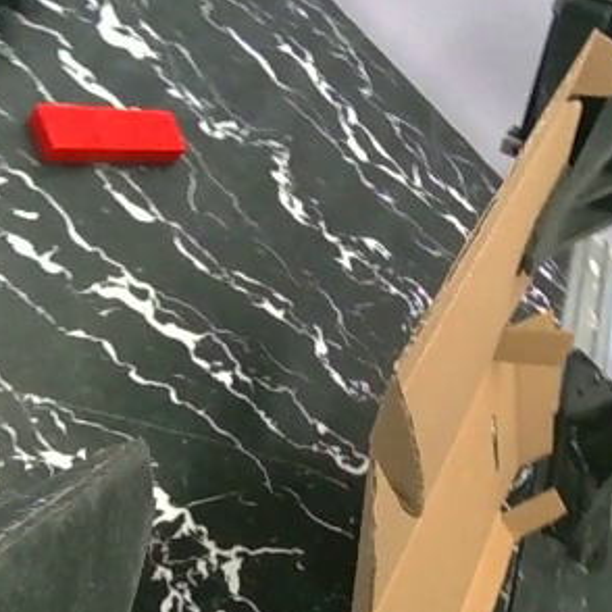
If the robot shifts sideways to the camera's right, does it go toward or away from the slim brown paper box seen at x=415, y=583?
toward

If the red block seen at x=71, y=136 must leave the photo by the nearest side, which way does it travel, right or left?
left

